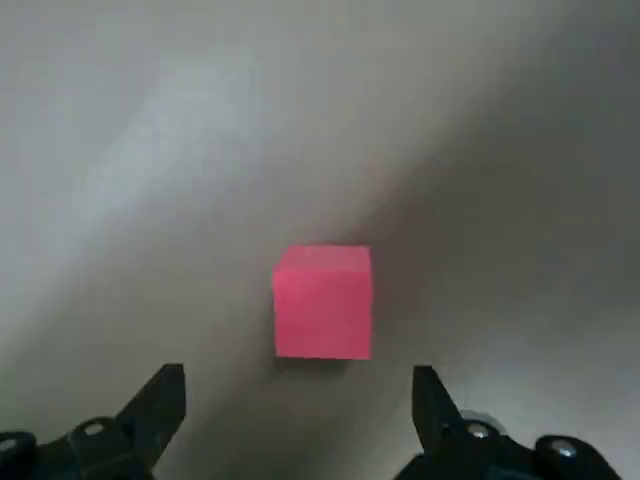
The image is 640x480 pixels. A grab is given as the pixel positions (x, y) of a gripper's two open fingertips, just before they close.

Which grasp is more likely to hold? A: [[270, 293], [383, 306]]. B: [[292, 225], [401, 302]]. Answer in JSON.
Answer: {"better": "A", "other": "slips"}

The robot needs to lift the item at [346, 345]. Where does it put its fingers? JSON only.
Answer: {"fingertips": [[267, 297], [387, 296]]}

